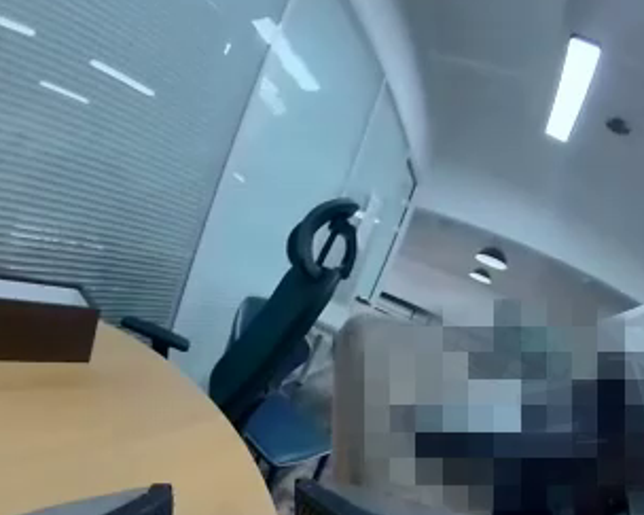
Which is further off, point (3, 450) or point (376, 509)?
point (3, 450)
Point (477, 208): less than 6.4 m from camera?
Yep
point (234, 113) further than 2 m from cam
Nope
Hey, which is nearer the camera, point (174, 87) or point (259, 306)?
point (174, 87)
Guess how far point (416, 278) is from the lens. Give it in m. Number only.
4.884
